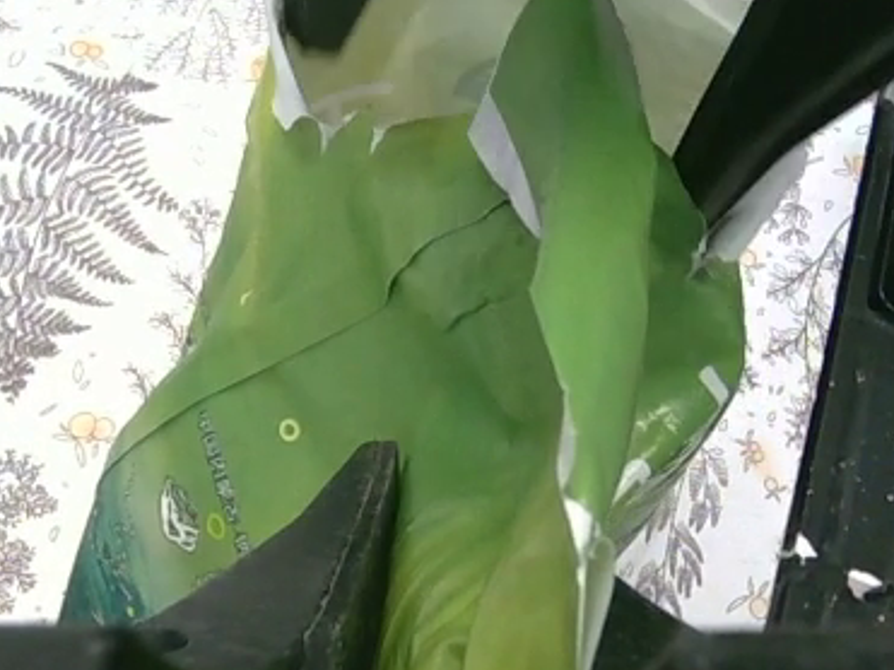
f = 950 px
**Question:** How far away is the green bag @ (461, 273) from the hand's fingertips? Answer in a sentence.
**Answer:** From the fingertips, the distance to the green bag @ (461, 273) comes to 33 mm.

